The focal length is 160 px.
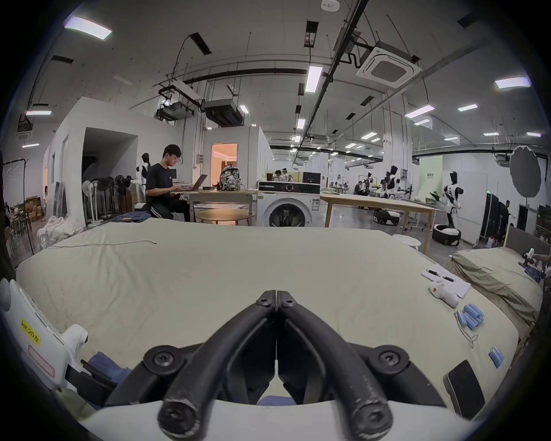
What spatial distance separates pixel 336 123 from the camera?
7.668m

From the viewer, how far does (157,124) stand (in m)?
4.029

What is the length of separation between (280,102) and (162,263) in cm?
905.6

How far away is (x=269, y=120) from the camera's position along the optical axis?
771.3cm

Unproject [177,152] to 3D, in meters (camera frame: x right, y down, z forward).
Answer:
(-1.156, -0.797, 1.596)

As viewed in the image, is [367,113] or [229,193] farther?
[367,113]

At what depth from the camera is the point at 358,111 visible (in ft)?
22.273

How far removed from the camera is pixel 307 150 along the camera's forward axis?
765.7cm

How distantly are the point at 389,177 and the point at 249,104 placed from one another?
747.0cm

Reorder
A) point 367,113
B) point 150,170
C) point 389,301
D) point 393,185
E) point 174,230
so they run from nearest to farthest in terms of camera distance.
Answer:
point 389,301
point 174,230
point 150,170
point 393,185
point 367,113

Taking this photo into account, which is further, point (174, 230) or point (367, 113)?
point (367, 113)

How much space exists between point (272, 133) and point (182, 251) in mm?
8865

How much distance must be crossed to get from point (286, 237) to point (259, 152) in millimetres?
6362

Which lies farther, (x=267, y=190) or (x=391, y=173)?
(x=391, y=173)

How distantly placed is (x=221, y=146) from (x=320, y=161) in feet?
15.747

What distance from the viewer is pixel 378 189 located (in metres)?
5.531

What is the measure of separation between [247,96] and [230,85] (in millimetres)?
1287

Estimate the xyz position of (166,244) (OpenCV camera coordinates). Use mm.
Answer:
(-492, 108, 630)

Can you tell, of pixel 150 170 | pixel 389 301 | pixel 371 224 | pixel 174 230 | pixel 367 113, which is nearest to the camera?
pixel 389 301

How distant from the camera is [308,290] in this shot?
0.418 metres

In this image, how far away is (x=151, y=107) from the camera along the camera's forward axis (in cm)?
376.4

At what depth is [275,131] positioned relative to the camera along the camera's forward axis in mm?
7967

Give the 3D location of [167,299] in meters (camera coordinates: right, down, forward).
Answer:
(-0.276, 0.201, 0.324)
